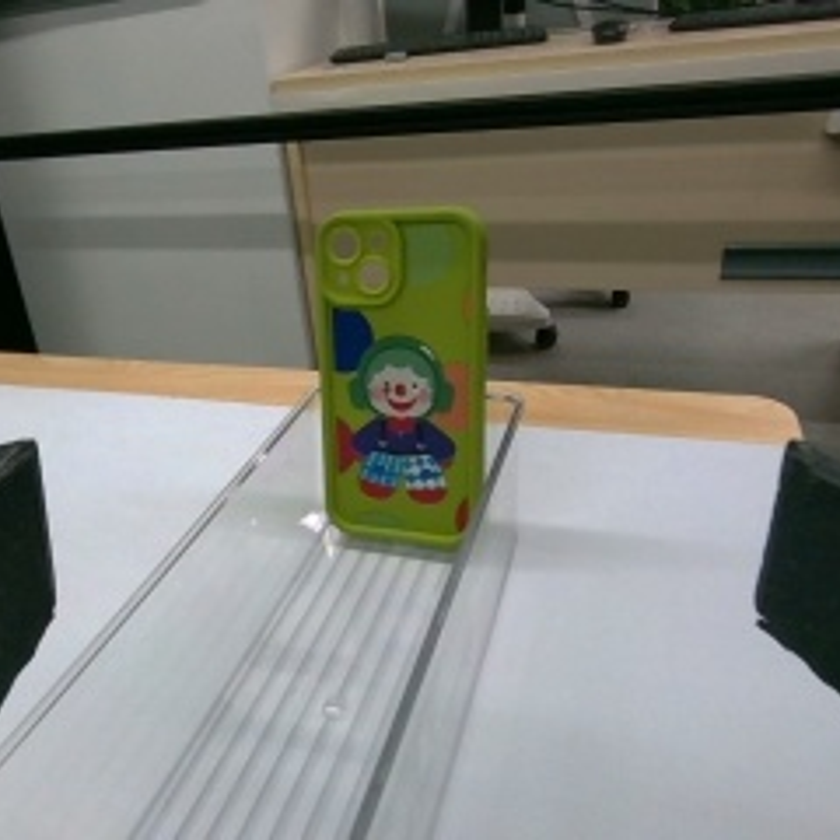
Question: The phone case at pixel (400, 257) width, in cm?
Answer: About 7.4 cm, judging by the image.

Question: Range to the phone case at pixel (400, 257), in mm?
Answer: About 324 mm.

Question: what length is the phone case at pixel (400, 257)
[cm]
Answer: It's about 14.8 cm long.

